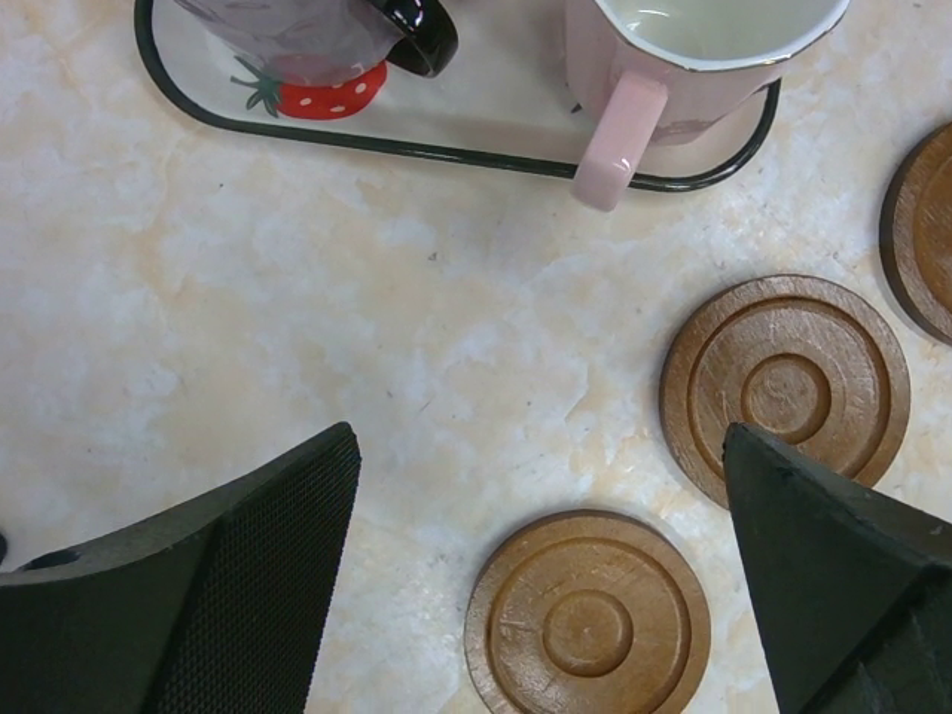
<question>Which side, right or left, should the arm veer to avoid clipping the pale pink cup?</question>
<answer>left</answer>
<question>Should a centred tool travel away from or towards the left side of the frame to grab the pale pink cup?</question>
<answer>away from</answer>
